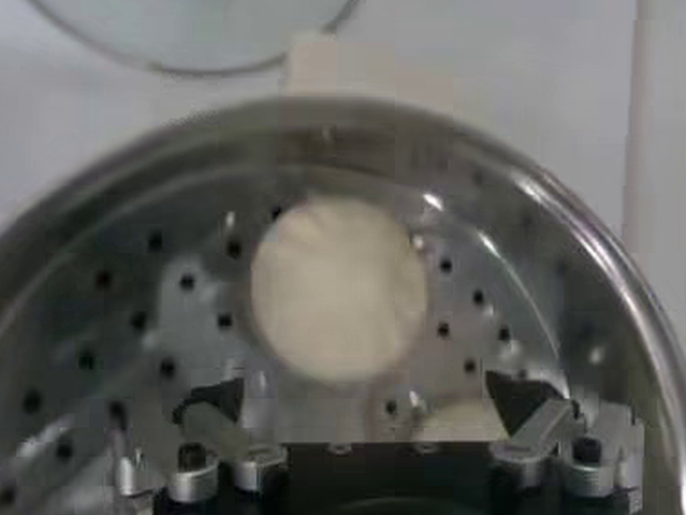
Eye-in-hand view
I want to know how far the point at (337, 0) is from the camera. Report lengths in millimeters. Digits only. 446
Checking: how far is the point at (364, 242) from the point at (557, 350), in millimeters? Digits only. 122
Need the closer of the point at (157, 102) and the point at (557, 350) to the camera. point at (557, 350)
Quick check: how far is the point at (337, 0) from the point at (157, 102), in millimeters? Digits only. 156
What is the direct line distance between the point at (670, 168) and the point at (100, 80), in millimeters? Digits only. 455
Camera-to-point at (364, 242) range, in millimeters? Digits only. 236
